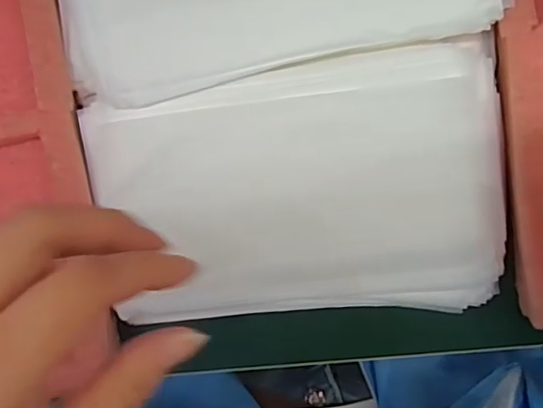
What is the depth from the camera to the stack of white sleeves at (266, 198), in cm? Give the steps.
Edges: (93, 198), (501, 134)
Real span parallel to the image plane ≈ 25.0 cm
Span in the image = √((501 − 93)² + (198 − 134)²) = 413 px
Focal length ≈ 540 px
Depth = focal length × real span ÷ span in the image = 540 × 25.0 ÷ 413 = 32.7 cm
